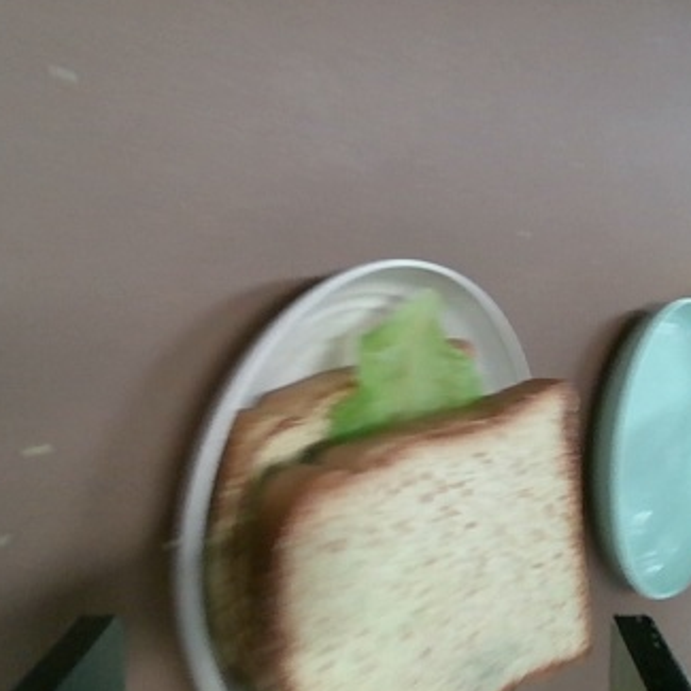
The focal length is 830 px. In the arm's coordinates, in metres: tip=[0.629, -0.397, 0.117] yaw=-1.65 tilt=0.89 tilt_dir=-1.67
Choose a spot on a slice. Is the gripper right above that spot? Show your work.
Slice: pixel (422, 564)
Where the gripper would land: (53, 505)
Gap right in the image ≈ 0.102 m
Gap up in the image ≈ -0.037 m
Image right, in the arm's axes = (cos(yaw), sin(yaw)) = (cos(-1.65), sin(-1.65)) = (-0.079, -0.997)
Image up, in the arm's axes = (-sin(yaw), cos(yaw)) = (0.997, -0.079)
Move = gap right × image right + gap up × image up = 0.102 × (-0.079, -0.997) + (-0.037) × (0.997, -0.079) = (-0.045, -0.099) m
Goal = tip + move = (0.629, -0.397) + (-0.045, -0.099) = (0.584, -0.496) m
Distance to move = √((-0.045)² + (-0.099)²) = 0.109 m
Lined up (within 0.02 m)? 0.109 ≥ 0.02, so no
